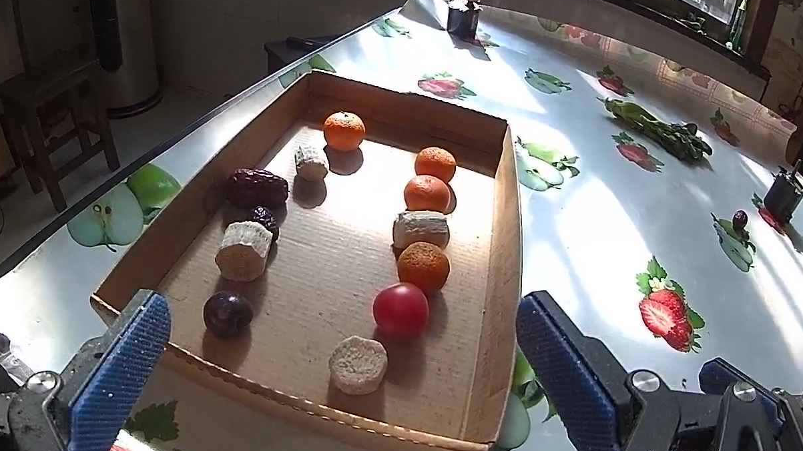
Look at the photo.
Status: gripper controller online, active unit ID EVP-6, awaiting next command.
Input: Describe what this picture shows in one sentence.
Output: A robot gripper's view of a table with a fruit-patterned covering, where a shallow box holds assorted fruit and pale cut pieces in bright sunlight.
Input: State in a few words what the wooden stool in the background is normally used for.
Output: Sitting on
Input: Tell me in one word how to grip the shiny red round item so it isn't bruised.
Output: Gently
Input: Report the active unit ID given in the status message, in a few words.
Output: EVP-6
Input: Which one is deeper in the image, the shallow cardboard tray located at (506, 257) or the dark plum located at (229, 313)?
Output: The shallow cardboard tray.
